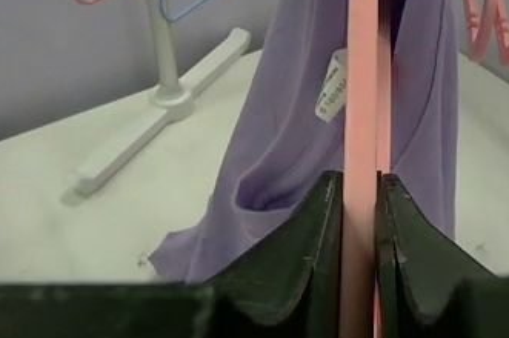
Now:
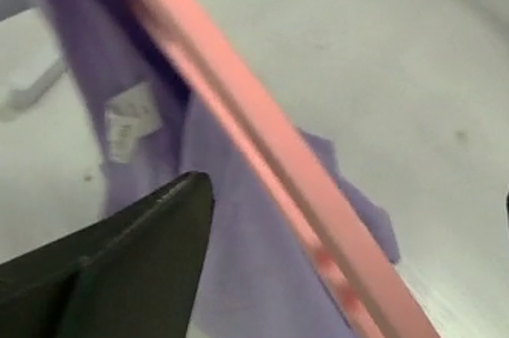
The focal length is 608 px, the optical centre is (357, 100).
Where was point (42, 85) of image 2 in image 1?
[107, 173]
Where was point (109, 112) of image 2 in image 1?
moved
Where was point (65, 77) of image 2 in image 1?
[125, 170]
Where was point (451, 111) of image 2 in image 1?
[471, 225]
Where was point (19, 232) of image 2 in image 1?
hidden
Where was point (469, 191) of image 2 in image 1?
hidden
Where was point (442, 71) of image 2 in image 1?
[464, 188]
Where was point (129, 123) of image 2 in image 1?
moved
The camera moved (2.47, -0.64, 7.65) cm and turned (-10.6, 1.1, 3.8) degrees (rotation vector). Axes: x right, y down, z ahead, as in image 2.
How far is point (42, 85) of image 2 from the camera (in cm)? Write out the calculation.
In image 1: (107, 173)
Lens distortion: small
Without the rotation = (107, 173) rotated by (10.6, -1.1, -3.8) degrees = (97, 77)
Parallax in x = 97 - 42 = 55 px
Pixels from centre = 97 - 357 = -260 px
Depth = (focal length * move right - pixels from centre * move ahead) / parallax = (608 * 2.47 - (-260) * 7.65) / 55 = (1501.76 - (-1989)) / 55 = 3490.76 / 55 = 63.5 cm
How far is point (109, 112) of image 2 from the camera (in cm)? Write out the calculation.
In image 1: it moved, so can't triangulate
Depth by eye: about 25.4 cm
